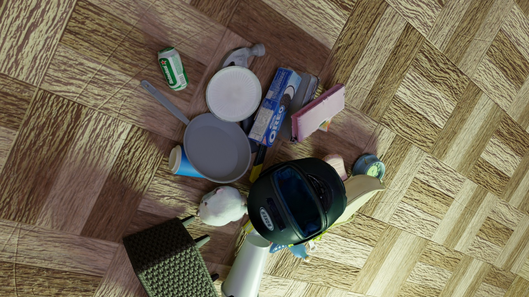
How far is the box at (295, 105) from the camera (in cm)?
113.3
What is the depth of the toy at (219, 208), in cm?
114.0
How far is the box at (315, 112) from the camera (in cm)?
112.5
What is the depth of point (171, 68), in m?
0.920
